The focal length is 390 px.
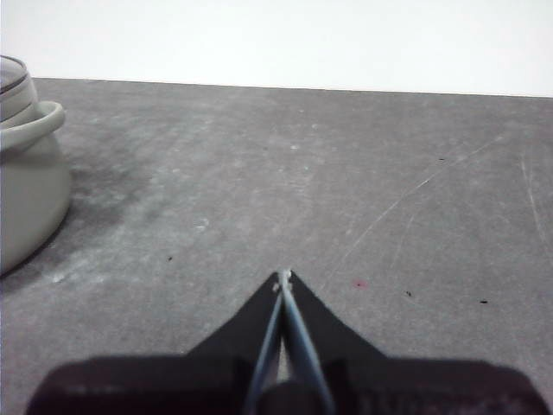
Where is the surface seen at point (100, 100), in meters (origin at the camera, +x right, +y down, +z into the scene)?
(-0.328, -0.190, 0.704)

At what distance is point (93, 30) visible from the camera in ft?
2.561

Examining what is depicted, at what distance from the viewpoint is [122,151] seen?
1.704 feet

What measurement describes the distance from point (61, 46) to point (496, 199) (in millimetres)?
856

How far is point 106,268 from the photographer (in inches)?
12.71

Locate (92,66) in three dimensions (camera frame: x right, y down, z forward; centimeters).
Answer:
(-40.2, -29.5, 82.3)

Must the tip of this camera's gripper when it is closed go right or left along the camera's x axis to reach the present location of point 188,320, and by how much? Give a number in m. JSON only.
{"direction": "left", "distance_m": 0.067}

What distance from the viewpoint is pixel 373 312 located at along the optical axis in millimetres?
279

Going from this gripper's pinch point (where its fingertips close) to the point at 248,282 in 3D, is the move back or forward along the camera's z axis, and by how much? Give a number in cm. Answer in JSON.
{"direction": "forward", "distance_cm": 17.3}

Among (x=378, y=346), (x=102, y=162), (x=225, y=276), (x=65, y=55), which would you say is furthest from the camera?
(x=65, y=55)

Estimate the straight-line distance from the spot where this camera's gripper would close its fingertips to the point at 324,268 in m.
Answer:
0.190

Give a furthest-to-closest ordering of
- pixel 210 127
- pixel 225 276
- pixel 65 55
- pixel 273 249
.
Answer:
pixel 65 55 > pixel 210 127 > pixel 273 249 > pixel 225 276

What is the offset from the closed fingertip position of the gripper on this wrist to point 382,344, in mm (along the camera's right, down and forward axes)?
(65, 65, 122)

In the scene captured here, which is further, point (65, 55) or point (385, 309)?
point (65, 55)

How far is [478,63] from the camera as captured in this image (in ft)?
2.217

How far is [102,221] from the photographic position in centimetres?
38.0

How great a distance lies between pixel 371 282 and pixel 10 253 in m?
0.274

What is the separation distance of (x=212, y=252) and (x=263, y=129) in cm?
29.0

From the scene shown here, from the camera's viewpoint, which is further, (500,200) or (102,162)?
(102,162)

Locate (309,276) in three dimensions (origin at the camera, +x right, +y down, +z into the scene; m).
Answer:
(0.021, 0.056, 0.311)

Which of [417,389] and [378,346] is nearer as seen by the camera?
[417,389]

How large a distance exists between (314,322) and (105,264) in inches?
11.12

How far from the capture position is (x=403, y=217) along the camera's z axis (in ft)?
1.244

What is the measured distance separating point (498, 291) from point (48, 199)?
36.2 cm

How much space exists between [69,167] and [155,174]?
0.112m

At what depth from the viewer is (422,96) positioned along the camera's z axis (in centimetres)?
70.3

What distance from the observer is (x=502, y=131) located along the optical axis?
0.556 meters
